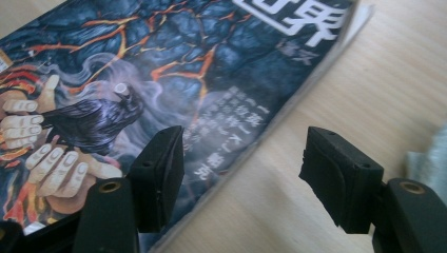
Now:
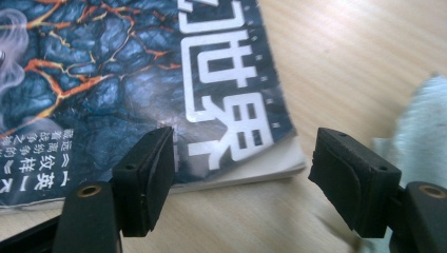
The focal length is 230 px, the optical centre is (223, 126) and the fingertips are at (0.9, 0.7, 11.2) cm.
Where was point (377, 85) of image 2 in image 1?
[413, 105]
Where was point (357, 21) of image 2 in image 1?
[395, 44]
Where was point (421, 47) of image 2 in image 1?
out of view
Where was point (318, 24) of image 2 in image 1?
[360, 45]
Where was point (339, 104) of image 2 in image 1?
[376, 119]
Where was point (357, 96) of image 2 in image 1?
[393, 113]
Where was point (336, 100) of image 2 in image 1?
[373, 115]
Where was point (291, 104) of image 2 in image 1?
[332, 116]
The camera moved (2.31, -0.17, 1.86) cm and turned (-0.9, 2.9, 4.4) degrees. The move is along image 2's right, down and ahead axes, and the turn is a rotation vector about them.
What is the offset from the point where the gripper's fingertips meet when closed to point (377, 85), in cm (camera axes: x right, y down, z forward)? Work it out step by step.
In image 1: (413, 105)
Lens distortion: small
With the camera's turn undone = (413, 105) rotated by (0.9, -2.9, -4.4) degrees = (392, 89)
Shift in x = 392 - 377 = 15 px
Pixels from centre = 392 - 223 = 169 px
Depth = (focal length * move right - pixels from centre * move ahead) / shift = (230 * 2.31 - 169 * 1.86) / 15 = (531.3 - 314.34) / 15 = 216.96 / 15 = 14.5 cm
Right of the camera ~ 9.9 cm
Down from the camera ~ -2.6 cm
From the fingertips = (right, down, depth) - fingertips = (9.9, -2.6, 14.5) - (0.9, 0.7, 11.2) = (9.0, -3.3, 3.3) cm
Between the fingers? no
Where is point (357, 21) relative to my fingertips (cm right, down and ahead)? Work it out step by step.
In image 1: (395, 44)
Lens distortion: small
With the camera's turn undone = (395, 44) rotated by (0.9, -2.9, -4.4) degrees = (372, 31)
Shift in x = 372 - 357 = 15 px
Pixels from centre = 372 - 223 = 149 px
Depth = (focal length * move right - pixels from centre * move ahead) / shift = (230 * 2.31 - 149 * 1.86) / 15 = (531.3 - 277.14) / 15 = 254.16 / 15 = 16.9 cm
Right of the camera ~ 10.0 cm
Down from the camera ~ -7.8 cm
From the fingertips = (right, down, depth) - fingertips = (10.0, -7.8, 16.9) - (0.9, 0.7, 11.2) = (9.1, -8.5, 5.7) cm
Between the fingers? no
